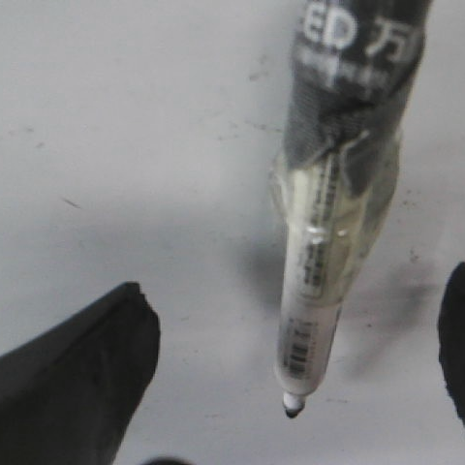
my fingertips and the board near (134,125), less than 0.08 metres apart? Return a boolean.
True

